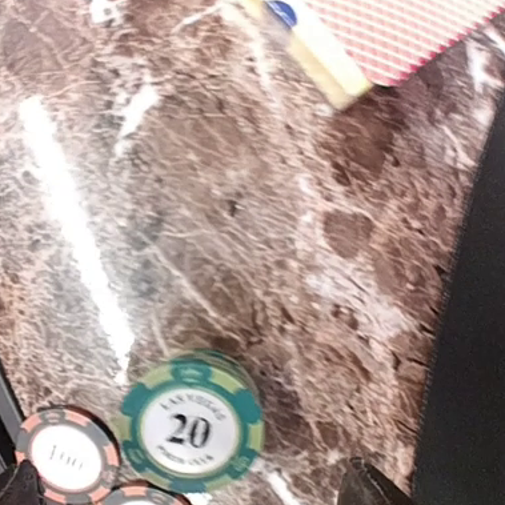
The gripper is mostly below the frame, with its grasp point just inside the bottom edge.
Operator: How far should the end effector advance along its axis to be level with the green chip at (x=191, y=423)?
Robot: 2.4 cm
